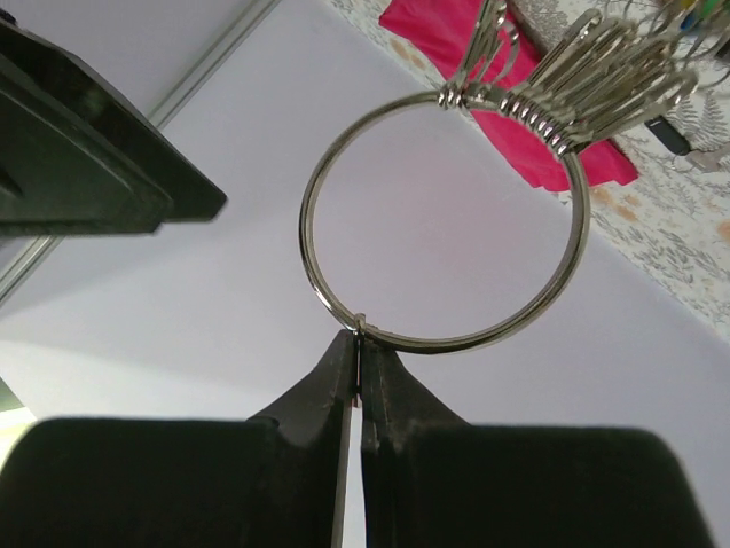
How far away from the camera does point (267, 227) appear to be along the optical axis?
0.78 metres

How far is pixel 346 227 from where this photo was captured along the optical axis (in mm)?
751

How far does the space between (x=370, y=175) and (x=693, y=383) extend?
58.0 cm

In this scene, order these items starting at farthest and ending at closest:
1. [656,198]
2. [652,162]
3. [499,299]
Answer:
[499,299] → [656,198] → [652,162]

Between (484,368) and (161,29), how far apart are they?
745mm

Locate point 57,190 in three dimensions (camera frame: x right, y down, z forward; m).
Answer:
(-0.076, -0.021, 0.110)

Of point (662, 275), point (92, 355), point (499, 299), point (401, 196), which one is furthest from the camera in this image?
point (92, 355)

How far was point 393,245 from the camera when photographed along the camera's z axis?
73.3 centimetres

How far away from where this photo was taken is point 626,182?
452mm

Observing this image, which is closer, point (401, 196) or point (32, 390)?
point (401, 196)

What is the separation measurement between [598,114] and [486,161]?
0.64 meters

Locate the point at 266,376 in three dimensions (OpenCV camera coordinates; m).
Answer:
(-0.166, 0.172, 0.748)

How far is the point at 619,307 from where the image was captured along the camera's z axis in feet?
2.17

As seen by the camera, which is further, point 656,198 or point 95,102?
point 656,198

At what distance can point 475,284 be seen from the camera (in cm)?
70.3

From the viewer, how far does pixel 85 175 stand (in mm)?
109

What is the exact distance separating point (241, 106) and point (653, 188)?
669 mm

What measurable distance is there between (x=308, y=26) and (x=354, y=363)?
83.9 centimetres

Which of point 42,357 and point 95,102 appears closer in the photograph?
point 95,102

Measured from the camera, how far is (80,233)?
116mm

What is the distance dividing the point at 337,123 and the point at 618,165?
47.3 centimetres

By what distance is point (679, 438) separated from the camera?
630 mm

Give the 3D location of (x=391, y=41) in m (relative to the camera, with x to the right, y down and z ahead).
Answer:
(0.040, -0.352, 0.677)
